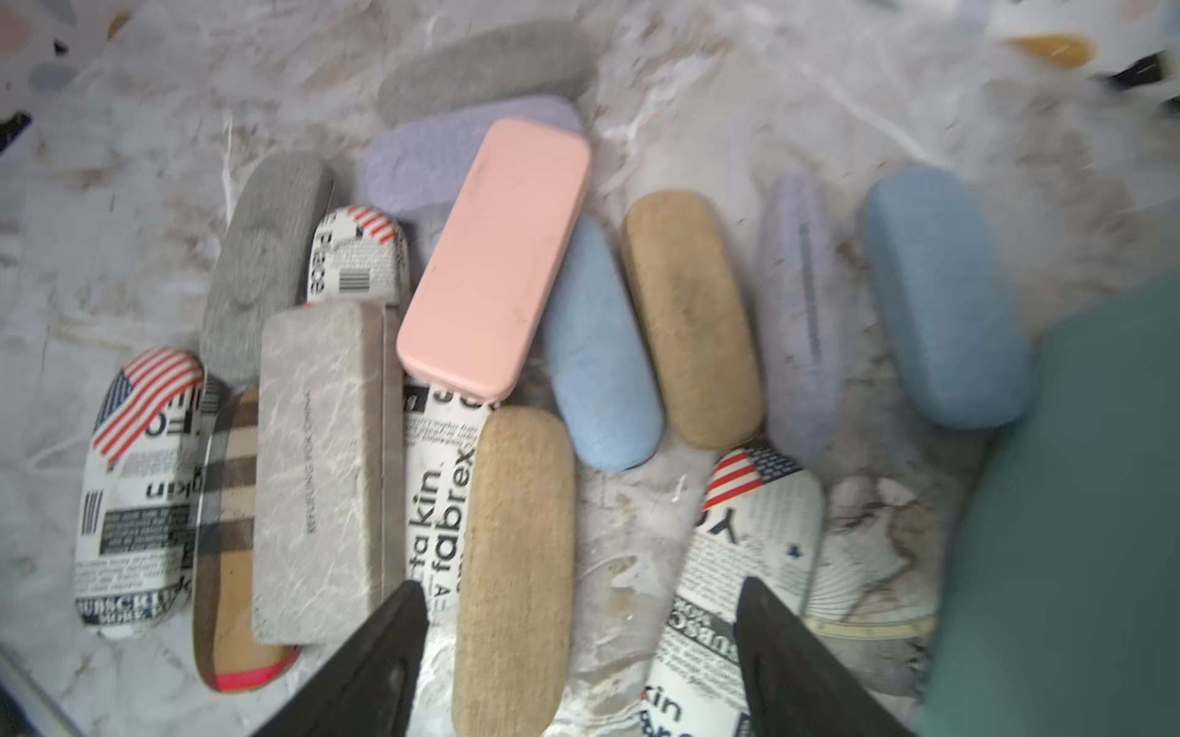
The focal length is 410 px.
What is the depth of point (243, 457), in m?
0.245
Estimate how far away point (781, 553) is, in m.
0.216
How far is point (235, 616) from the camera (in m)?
0.224
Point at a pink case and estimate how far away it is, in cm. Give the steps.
Pixel: (481, 295)
Endpoints: (446, 388), (542, 125)
Size in the image = √((542 − 446)² + (388 − 125)²) = 280 px
Physical size ≈ 16.3 cm
Distance = focal length × physical size ÷ size in the image = 410 × 16.3 ÷ 280 = 23.9 cm
